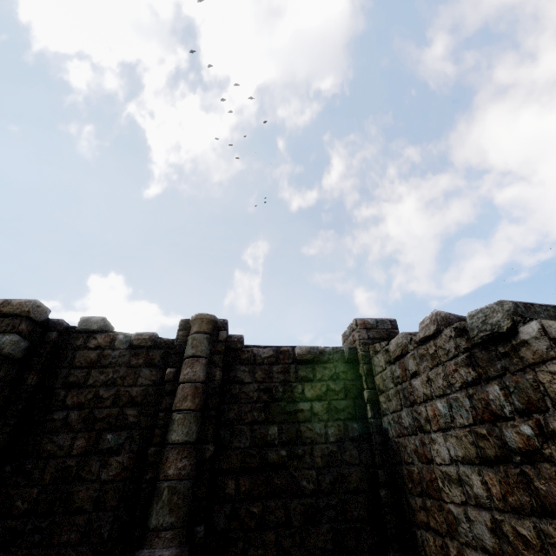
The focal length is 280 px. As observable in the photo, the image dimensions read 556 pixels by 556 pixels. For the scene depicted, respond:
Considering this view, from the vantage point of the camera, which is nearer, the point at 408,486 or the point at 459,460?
the point at 459,460

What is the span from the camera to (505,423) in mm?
3502

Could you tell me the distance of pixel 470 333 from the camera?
4020 mm

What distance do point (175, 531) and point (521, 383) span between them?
607 centimetres

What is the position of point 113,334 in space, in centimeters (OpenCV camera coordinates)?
(-445, 152, 752)

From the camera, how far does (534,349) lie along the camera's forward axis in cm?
320

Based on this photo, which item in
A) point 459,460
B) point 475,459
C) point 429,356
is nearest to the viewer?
point 475,459

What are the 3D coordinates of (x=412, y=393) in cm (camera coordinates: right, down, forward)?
(266, 229, 552)

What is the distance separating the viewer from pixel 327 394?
7.20 meters

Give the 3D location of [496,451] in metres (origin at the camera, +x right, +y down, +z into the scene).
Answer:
(2.83, 2.24, 3.60)

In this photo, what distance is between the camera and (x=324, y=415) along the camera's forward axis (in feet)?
22.7

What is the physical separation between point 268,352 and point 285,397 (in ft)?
4.09

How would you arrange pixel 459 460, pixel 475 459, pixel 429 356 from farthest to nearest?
1. pixel 429 356
2. pixel 459 460
3. pixel 475 459

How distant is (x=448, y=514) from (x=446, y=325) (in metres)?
2.93

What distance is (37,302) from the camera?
6.72 m

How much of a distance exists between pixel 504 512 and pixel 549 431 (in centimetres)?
134

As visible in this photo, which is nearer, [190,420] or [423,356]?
[423,356]

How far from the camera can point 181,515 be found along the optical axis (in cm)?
519

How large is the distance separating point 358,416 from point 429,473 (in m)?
2.21

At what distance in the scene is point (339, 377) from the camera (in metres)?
7.47

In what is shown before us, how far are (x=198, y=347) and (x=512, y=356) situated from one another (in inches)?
240

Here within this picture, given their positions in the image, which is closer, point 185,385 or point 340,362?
point 185,385

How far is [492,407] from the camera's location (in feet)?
12.1
